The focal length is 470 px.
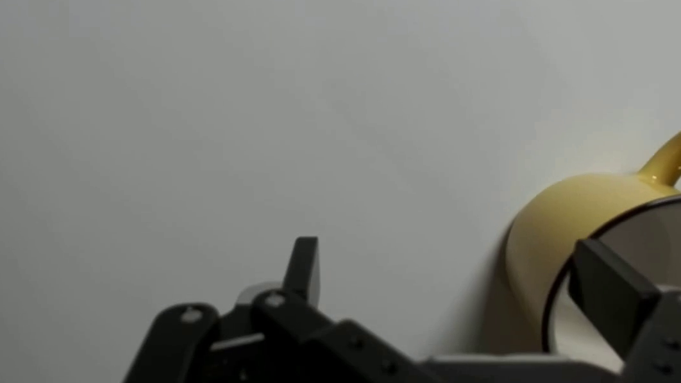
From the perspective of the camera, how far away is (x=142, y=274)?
0.876 ft

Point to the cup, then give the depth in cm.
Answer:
[548, 234], 18.8 cm

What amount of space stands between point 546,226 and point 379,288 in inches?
3.83

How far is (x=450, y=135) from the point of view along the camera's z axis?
236mm

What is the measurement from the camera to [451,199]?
0.795 ft

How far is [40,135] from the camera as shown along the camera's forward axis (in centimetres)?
25.6

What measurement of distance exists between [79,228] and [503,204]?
0.753 feet

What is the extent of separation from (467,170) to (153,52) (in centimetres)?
16.9

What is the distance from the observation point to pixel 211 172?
0.251 meters

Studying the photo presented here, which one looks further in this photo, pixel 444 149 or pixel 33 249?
pixel 33 249

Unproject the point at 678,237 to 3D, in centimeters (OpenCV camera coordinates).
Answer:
(15.8, 2.2, 21.4)

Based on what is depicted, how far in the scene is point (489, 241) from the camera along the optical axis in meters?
0.245

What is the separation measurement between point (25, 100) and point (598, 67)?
290 millimetres

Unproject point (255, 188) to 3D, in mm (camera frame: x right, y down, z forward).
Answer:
(-45, -1, 251)

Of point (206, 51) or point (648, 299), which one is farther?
point (206, 51)

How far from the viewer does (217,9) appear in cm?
23.4

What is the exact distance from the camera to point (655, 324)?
9.6cm
